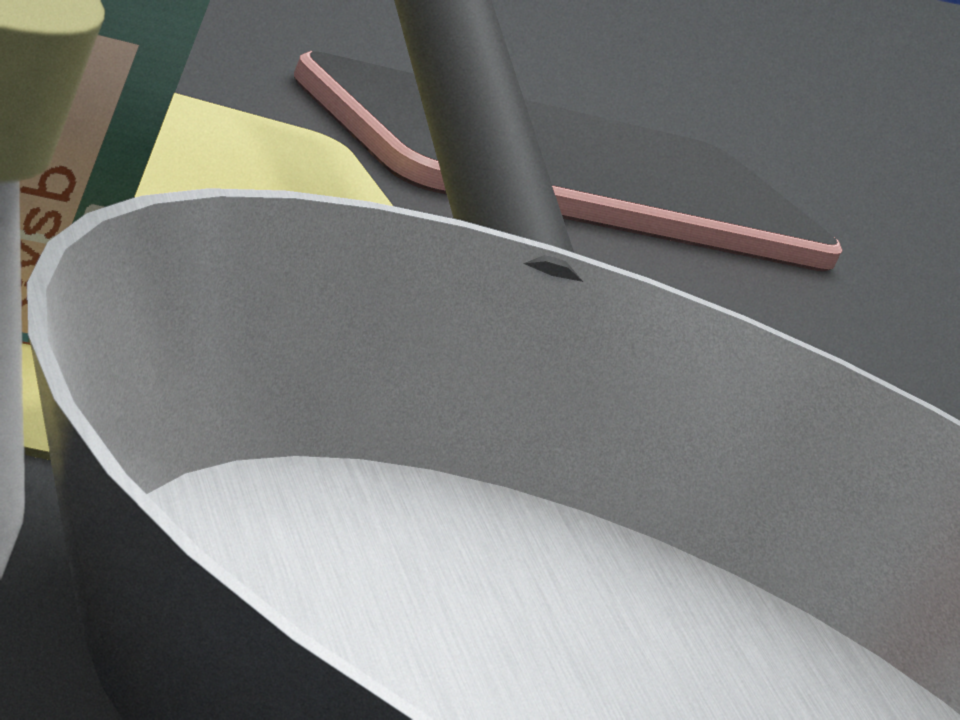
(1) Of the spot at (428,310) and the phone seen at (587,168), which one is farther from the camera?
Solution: Probably the phone seen at (587,168).
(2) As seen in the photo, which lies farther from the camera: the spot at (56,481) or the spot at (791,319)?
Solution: Looks like the spot at (791,319).
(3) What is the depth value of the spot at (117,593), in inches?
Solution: Roughly 16.6 inches.
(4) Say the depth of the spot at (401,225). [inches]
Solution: Close to 22.3 inches.
